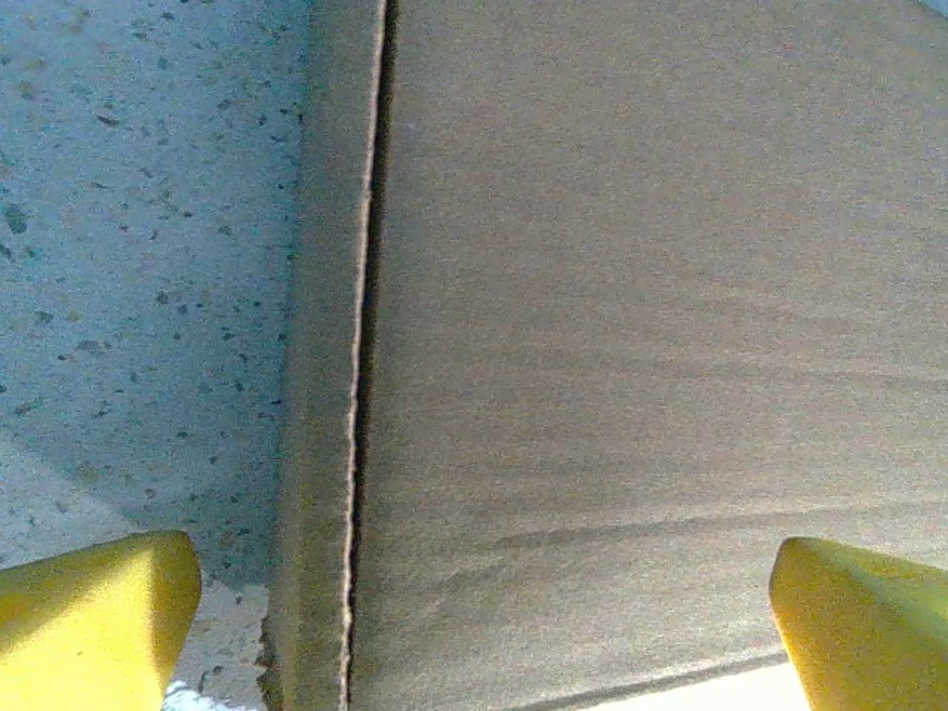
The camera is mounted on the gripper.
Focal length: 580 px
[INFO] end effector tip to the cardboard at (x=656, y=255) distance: 5.0 inches
